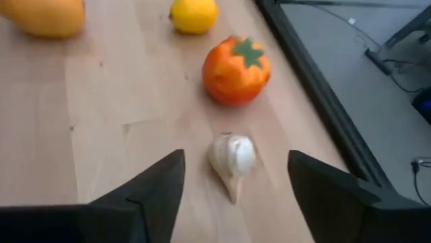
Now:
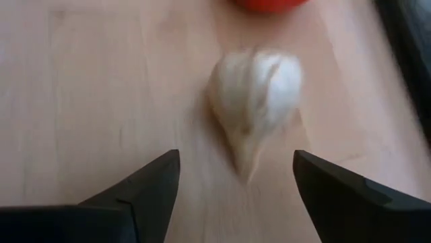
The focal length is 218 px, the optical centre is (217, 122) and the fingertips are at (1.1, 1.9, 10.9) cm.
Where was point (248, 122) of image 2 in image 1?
[230, 171]
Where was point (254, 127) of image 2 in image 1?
[234, 174]
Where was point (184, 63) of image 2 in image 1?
[193, 142]
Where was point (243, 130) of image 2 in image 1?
[229, 175]
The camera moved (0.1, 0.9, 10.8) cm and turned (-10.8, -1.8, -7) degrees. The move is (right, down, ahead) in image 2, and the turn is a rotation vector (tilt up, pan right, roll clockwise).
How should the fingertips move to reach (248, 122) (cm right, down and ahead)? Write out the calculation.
In image 1: (230, 171)
Lens distortion: small
Corrected for the turn = (230, 171) rotated by (10.8, 1.8, 7) degrees = (233, 131)
Parallax in x = 233 − 248 = -15 px
Pixels from centre = 233 − 217 = 16 px
Depth = (focal length × move right − pixels from centre × move ahead) ÷ parallax = (218 × 0.1 − 16 × 10.8) ÷ (-15) = (21.8 − 172.8) ÷ (-15) = -151 ÷ (-15) = 10.1 cm
Right of the camera = (x − centre x) × depth ÷ focal length = (248 − 217) × 10.1 ÷ 218 = 1.4 cm
Down from the camera = (y − centre y) × depth ÷ focal length = (122 − 122) × 10.1 ÷ 218 = 0.0 cm
Offset = (right, down, depth) − fingertips = (1.4, 0.0, 10.1) − (1.1, 1.9, 10.9) = (0.3, -1.9, -0.8) cm
Between the fingers? no
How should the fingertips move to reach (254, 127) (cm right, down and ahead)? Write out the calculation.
In image 1: (234, 174)
Lens distortion: small, but the shift is too small to rely on once the turn is undone
Depth ≈ 10.1 cm
Right of the camera = (x − centre x) × depth ÷ focal length = (254 − 217) × 10.1 ÷ 218 = 1.7 cm
Down from the camera = (y − centre y) × depth ÷ focal length = (127 − 122) × 10.1 ÷ 218 = 0.2 cm
Offset = (right, down, depth) − fingertips = (1.7, 0.2, 10.1) − (1.1, 1.9, 10.9) = (0.6, -1.7, -0.8) cm
Between the fingers? maybe
